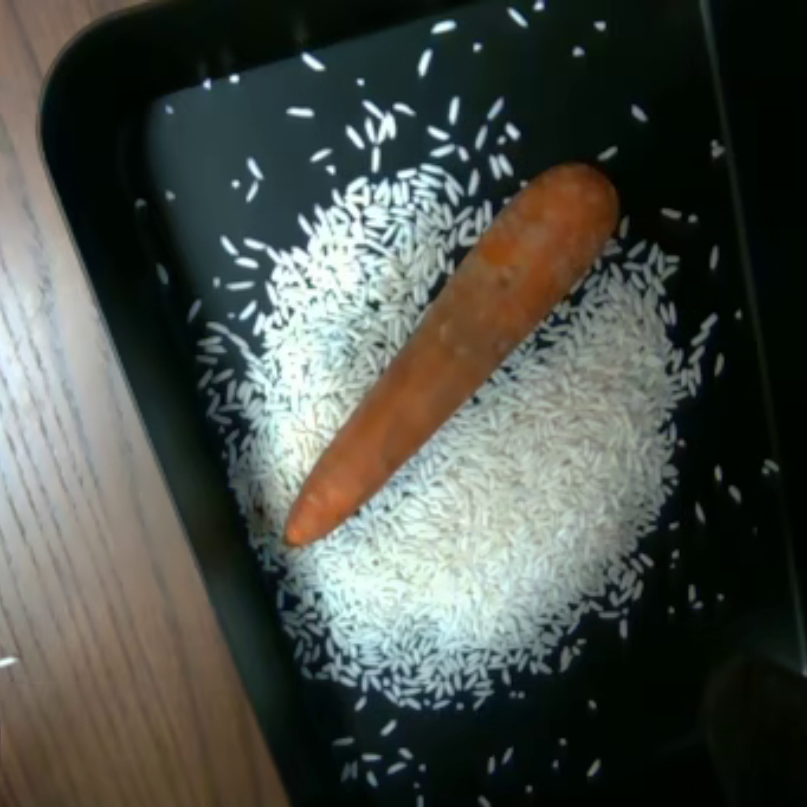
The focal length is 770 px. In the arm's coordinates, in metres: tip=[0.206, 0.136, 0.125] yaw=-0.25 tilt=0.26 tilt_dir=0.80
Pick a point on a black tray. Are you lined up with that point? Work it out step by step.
Black tray: at (770, 356)
Where the gripper would land: (282, 437)
Offset right in the picture ≈ 0.149 m
Offset up in the picture ≈ 0.024 m
Picture right, in the arm's axes = (cos(yaw), sin(yaw)) = (cos(-0.25), sin(-0.25)) = (0.969, -0.247)
Picture up, in the arm's axes = (-sin(yaw), cos(yaw)) = (0.247, 0.969)
Move = offset right * picture right + offset up * picture up = 0.149 * (0.969, -0.247) + 0.024 * (0.247, 0.969) = (0.150, -0.014) m
New position = tip + move = (0.206, 0.136) + (0.150, -0.014) = (0.356, 0.122) m
Distance to move = sqrt(0.150^2 + (-0.014)^2) = 0.151 m
Lined up (within 0.02 m)? 0.151 >= 0.02, so no
